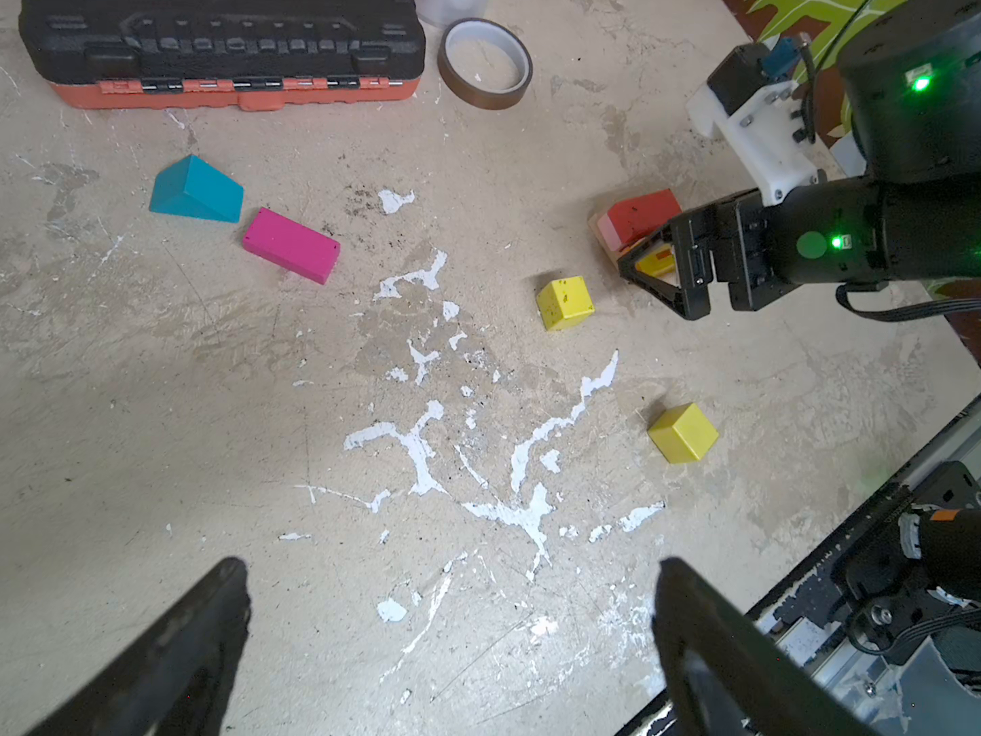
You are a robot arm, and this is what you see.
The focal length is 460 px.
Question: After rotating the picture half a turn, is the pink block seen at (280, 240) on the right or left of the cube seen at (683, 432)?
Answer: Right.

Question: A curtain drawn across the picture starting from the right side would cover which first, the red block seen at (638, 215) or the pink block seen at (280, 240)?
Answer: The red block.

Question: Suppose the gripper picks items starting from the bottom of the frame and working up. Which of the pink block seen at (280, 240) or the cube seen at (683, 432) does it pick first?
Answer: The cube.

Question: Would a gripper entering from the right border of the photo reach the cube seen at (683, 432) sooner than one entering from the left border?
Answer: Yes.

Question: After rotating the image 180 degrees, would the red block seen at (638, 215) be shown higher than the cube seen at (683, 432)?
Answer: No.

